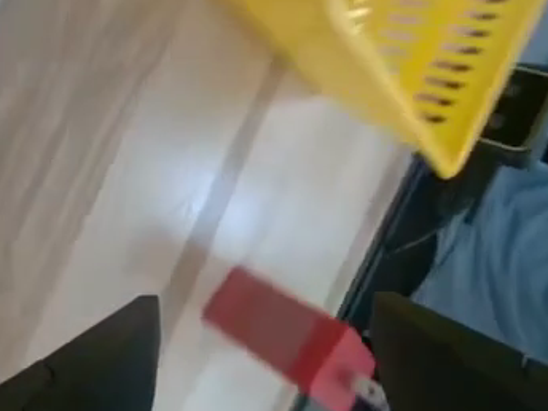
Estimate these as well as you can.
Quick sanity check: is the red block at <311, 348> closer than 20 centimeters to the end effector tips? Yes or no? Yes.
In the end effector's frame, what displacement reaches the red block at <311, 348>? Right by 2.0 centimeters, down by 4.7 centimeters and forward by 6.0 centimeters.
